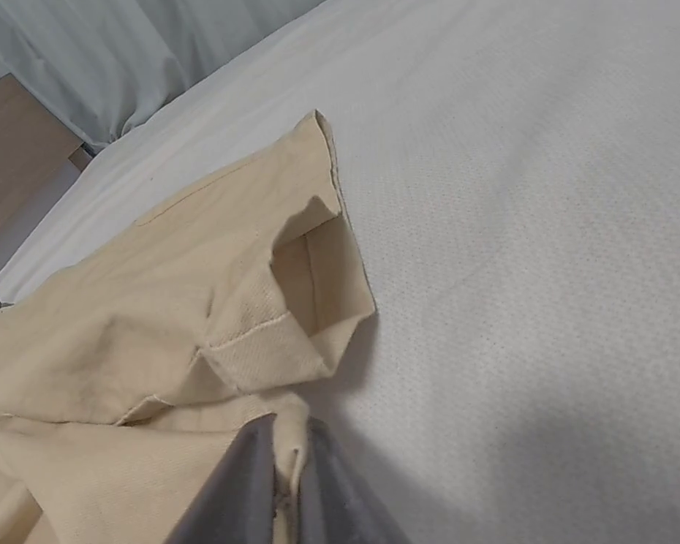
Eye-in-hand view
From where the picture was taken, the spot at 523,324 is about 98 millimetres away.
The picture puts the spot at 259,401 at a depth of 119 millimetres.
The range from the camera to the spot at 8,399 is 163 millimetres.
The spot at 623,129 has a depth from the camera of 116 millimetres.
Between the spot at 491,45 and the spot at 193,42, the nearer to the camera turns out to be the spot at 491,45.
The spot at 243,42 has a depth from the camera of 945 millimetres.
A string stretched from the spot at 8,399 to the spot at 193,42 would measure 1117 millimetres.
